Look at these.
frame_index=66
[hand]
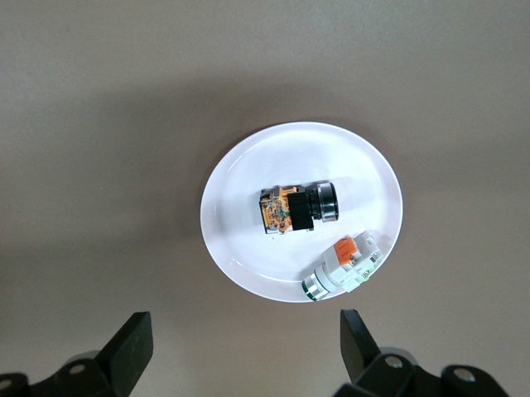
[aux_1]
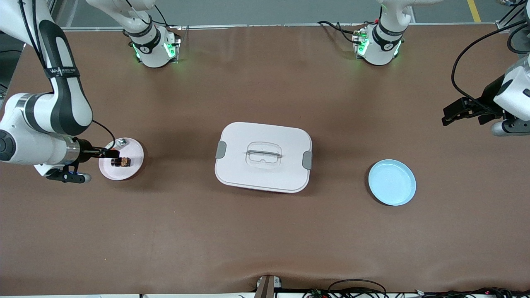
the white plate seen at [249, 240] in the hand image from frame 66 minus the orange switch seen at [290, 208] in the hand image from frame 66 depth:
0.045 m
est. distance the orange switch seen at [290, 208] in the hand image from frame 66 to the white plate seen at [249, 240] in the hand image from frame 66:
0.067 m
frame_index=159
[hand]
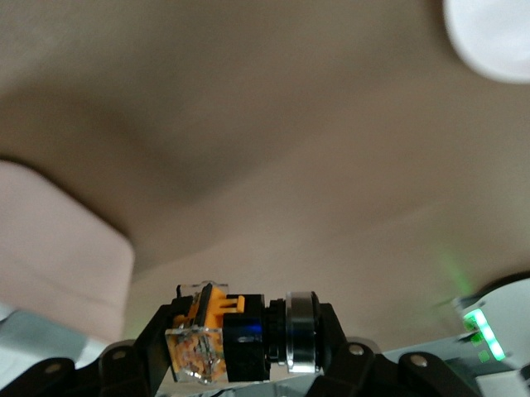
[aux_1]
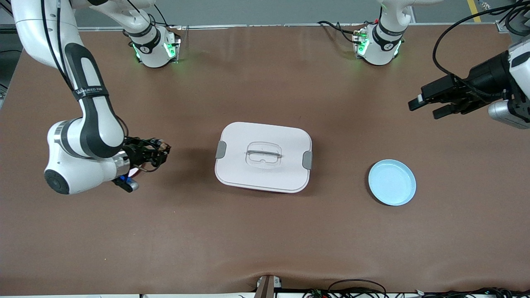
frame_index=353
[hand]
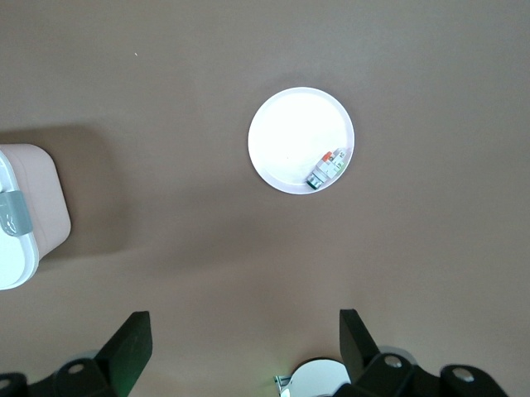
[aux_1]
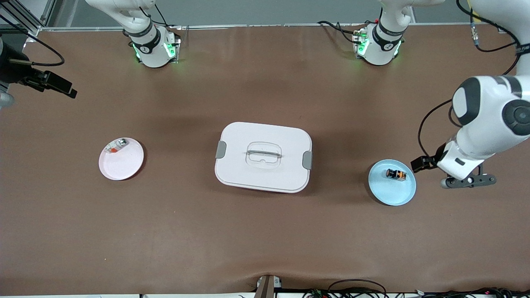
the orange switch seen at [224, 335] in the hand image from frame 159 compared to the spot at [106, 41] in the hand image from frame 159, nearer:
the orange switch seen at [224, 335] in the hand image from frame 159
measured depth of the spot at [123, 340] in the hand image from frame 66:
0.121 m
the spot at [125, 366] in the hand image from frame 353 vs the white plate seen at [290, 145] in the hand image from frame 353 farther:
the white plate seen at [290, 145] in the hand image from frame 353
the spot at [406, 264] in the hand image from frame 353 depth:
0.627 m
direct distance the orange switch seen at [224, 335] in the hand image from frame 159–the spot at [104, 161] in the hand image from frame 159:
0.242 m
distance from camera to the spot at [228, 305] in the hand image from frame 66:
0.356 m
